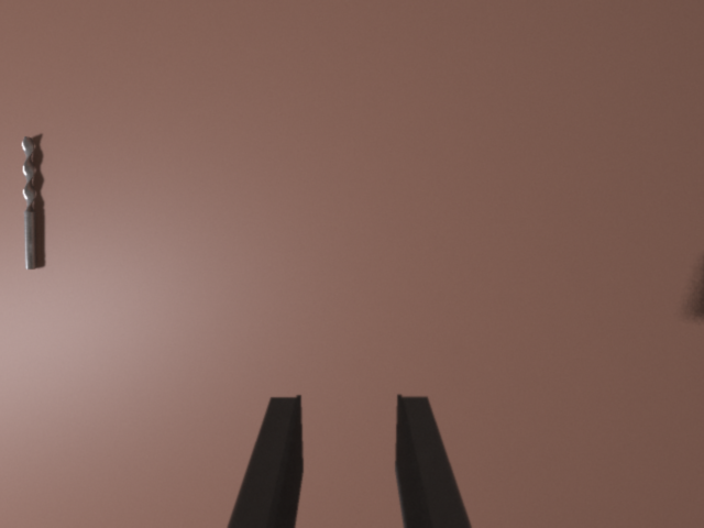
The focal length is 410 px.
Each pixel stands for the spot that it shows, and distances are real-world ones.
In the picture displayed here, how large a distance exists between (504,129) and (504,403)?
0.308 feet

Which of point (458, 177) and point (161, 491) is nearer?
point (458, 177)

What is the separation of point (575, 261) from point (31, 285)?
0.745 feet

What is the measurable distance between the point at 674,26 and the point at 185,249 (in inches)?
7.17

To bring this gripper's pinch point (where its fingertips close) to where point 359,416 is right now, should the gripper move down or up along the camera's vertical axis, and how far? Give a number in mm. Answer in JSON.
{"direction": "down", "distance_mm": 23}

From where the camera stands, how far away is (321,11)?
14.6 centimetres

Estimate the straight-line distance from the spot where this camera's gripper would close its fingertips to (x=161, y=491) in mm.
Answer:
143

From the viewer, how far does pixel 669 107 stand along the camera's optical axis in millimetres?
124

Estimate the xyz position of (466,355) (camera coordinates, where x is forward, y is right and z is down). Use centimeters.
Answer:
(14.5, 4.1, 3.3)

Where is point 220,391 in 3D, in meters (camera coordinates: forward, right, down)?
(0.170, -0.055, 0.053)

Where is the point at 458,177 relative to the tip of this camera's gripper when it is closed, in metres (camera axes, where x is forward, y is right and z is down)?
(0.054, 0.037, -0.065)

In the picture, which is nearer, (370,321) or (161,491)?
(370,321)

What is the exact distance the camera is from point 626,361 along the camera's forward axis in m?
0.134

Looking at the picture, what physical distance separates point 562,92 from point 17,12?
22.2 cm

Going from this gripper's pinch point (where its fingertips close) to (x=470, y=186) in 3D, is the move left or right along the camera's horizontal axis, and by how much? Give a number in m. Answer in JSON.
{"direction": "right", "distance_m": 0.041}

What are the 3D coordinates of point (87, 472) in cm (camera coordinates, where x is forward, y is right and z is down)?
(19.1, -12.3, 9.7)

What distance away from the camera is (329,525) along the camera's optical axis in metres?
0.165

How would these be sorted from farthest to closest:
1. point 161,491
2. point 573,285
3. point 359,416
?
point 161,491 → point 359,416 → point 573,285

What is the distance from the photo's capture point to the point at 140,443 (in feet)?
0.599

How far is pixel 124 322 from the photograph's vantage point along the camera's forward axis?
178mm

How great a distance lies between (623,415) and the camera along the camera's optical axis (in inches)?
5.33

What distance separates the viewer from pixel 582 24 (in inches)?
5.02

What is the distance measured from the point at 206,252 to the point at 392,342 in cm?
8.2

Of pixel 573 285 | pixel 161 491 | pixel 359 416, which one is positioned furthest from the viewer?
pixel 161 491

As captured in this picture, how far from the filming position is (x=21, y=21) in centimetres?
17.6

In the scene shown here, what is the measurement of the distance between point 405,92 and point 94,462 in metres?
0.210

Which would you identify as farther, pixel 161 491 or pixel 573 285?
pixel 161 491
